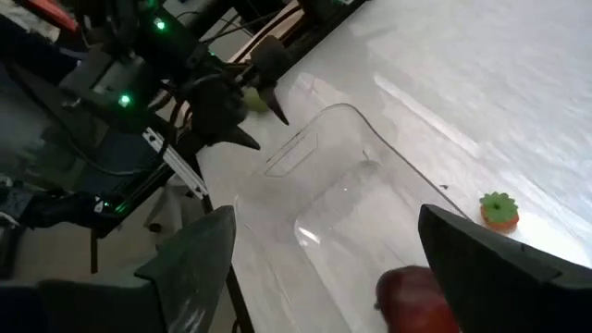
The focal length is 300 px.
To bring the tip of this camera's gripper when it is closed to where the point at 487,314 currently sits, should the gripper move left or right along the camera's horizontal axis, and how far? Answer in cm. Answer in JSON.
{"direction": "right", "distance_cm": 3.6}

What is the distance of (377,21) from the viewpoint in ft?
1.687

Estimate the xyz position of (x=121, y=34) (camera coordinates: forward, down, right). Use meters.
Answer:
(0.268, -0.121, -0.159)

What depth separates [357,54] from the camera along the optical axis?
0.505 meters

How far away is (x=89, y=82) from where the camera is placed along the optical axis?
27.0cm

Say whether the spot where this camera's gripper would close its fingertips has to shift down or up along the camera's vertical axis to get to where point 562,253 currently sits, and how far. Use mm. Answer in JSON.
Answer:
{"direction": "down", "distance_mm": 58}

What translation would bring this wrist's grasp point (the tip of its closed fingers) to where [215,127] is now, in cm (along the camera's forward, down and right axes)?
(22.4, -6.4, -10.2)

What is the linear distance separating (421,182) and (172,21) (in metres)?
0.329

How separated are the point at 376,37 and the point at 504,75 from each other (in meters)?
0.211

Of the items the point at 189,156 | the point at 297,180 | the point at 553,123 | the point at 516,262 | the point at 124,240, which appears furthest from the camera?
the point at 124,240

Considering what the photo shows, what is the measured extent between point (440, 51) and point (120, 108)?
41.3cm

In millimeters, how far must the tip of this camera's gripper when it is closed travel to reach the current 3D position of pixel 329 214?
294

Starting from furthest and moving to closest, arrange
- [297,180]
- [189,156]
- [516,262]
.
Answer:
1. [189,156]
2. [297,180]
3. [516,262]

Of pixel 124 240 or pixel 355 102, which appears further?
pixel 124 240

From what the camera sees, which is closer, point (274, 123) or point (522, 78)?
point (522, 78)

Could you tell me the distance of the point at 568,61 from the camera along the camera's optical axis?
1.085 feet

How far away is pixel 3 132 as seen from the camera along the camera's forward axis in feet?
1.708

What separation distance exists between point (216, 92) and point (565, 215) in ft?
1.173

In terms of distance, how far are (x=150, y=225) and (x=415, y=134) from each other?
1940 mm

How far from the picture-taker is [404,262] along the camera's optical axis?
1.068ft

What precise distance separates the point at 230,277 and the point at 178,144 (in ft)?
0.951

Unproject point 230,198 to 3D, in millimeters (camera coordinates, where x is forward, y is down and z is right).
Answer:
(505, 52, -112)

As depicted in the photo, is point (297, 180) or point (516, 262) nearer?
point (516, 262)

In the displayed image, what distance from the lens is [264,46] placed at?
1.170ft

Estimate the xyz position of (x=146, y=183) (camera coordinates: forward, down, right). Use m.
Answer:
(0.592, 0.031, -0.300)

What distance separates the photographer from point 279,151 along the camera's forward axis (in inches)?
19.51

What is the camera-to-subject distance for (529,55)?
35.6 centimetres
